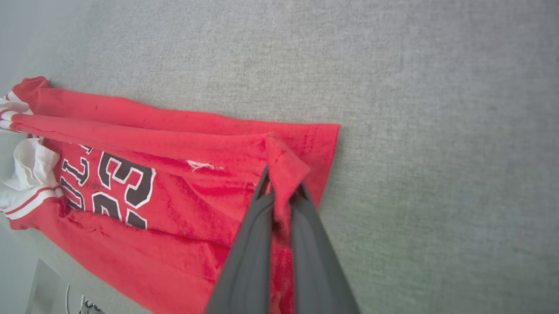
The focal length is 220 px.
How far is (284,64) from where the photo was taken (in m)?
0.152

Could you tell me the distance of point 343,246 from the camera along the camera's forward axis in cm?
12.1

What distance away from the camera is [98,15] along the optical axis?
29.2 centimetres

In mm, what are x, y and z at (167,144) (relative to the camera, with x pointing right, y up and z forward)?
(-81, 7, 155)

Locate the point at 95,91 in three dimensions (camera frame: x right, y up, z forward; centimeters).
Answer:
(-21.1, 7.3, 23.8)

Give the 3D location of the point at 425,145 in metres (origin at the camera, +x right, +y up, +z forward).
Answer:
(0.079, 0.005, 0.113)

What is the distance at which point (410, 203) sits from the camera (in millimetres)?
112

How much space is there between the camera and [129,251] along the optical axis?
0.171 m

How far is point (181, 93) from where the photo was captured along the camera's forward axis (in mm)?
183

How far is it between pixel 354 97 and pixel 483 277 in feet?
0.373

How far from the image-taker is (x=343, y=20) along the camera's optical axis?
14.5 cm

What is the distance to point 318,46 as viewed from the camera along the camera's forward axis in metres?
0.146

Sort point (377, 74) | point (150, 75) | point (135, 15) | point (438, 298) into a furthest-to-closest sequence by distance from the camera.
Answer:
point (135, 15)
point (150, 75)
point (377, 74)
point (438, 298)

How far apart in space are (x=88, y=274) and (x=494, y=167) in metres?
0.340

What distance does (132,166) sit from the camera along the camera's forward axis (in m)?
0.189

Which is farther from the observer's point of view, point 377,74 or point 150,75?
point 150,75

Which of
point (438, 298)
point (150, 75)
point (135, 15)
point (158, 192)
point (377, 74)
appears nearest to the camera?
point (438, 298)

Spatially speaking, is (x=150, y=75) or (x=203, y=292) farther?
(x=150, y=75)

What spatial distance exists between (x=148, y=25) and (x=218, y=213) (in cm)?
22.5

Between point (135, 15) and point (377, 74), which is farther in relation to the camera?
point (135, 15)

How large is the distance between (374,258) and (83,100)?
12.55 inches

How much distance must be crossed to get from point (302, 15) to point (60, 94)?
30.5 cm

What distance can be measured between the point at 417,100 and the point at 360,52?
0.154ft
